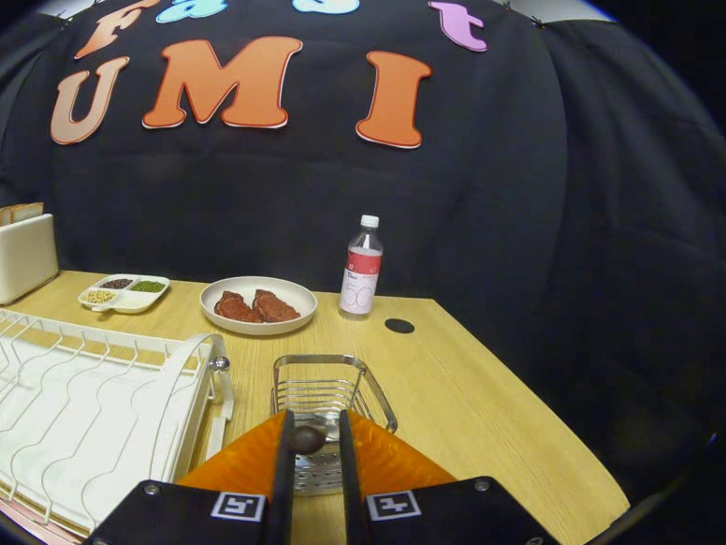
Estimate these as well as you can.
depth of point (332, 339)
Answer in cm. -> 41.1
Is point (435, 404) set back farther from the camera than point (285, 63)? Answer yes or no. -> No.
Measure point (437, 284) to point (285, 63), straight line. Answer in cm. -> 67.1
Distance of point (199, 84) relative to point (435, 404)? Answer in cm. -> 77.9
